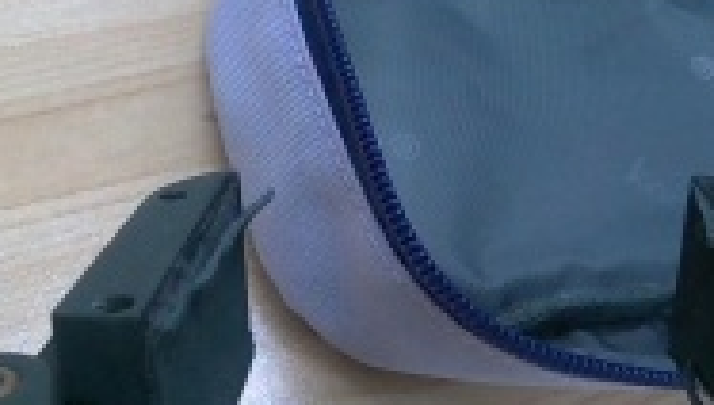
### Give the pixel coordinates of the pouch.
670,93

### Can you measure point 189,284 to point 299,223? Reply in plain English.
It's about 53 mm.

